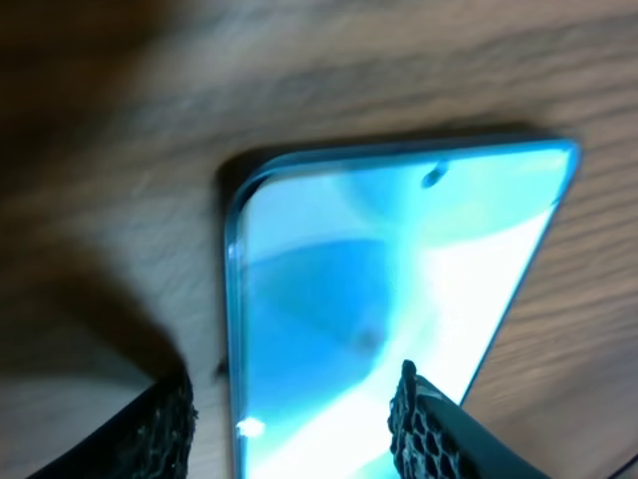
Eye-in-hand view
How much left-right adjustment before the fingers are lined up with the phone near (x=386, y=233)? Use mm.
18 mm to the right
